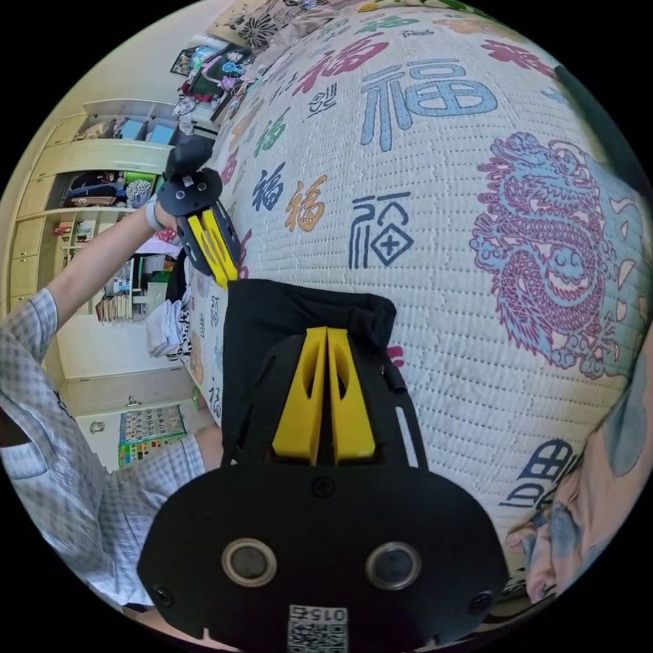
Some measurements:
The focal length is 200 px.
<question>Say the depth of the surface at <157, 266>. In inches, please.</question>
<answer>around 67.2 inches</answer>
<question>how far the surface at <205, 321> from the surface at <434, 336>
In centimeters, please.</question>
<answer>around 48.1 centimeters</answer>
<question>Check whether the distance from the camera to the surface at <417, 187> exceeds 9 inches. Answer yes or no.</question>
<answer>no</answer>
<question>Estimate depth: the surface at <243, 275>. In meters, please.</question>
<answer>around 0.265 meters</answer>
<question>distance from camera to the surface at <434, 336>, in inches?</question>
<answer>around 4.3 inches</answer>
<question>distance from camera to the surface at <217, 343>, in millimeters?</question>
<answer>around 365 millimeters</answer>
